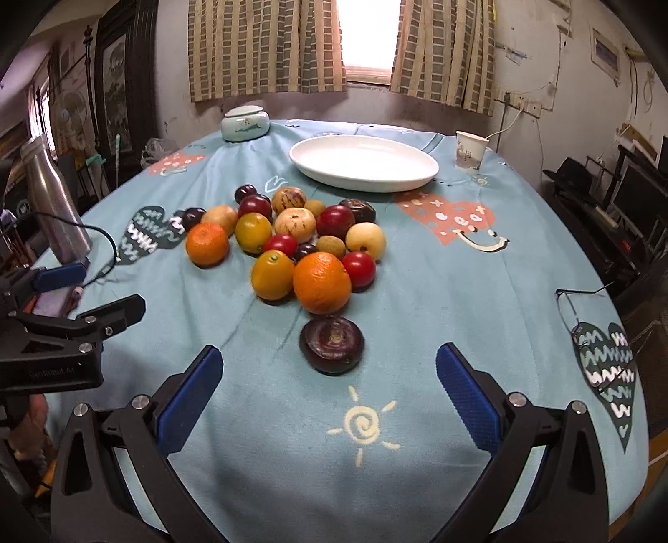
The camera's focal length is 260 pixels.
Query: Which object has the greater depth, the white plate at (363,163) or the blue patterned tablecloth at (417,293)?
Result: the white plate
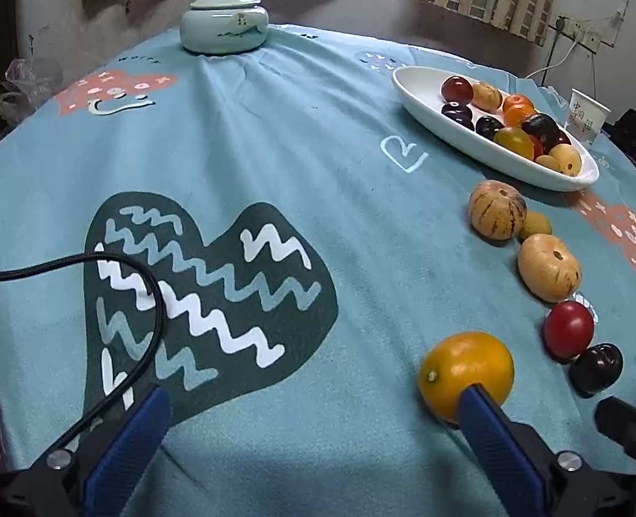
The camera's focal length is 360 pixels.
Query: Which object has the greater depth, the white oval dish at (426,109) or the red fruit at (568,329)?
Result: the white oval dish
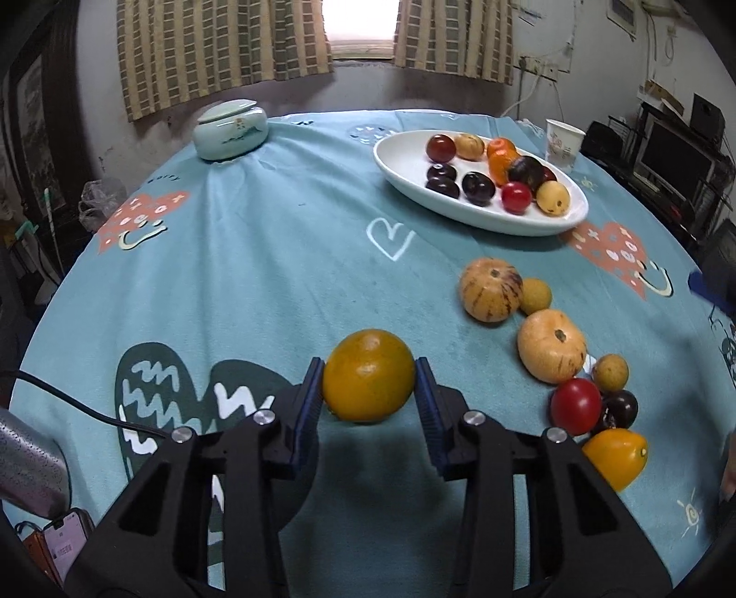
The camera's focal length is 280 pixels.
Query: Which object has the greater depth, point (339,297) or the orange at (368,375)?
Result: point (339,297)
